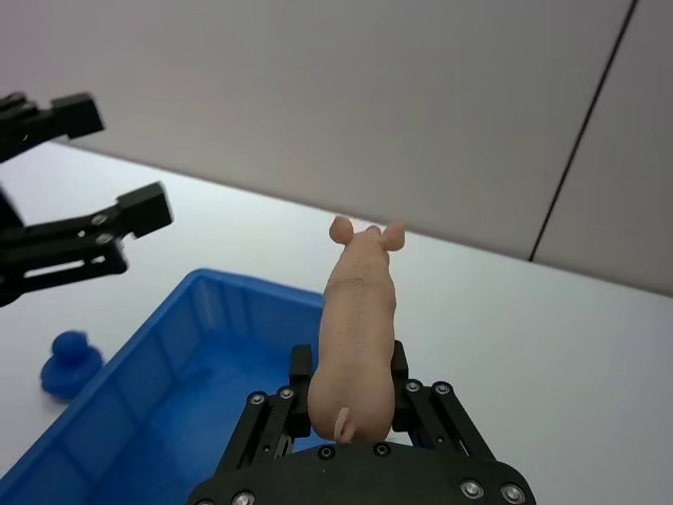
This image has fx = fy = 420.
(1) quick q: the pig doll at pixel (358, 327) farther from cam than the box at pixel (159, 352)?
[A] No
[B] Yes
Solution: A
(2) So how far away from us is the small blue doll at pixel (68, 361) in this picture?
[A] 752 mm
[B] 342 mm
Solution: B
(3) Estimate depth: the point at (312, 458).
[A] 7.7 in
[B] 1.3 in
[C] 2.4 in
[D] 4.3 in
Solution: D
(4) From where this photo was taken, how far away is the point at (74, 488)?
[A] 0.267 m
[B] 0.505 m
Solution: A
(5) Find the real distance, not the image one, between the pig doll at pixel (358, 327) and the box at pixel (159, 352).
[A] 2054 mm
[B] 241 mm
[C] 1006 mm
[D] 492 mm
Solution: B
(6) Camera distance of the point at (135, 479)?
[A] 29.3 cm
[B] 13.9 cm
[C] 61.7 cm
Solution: A
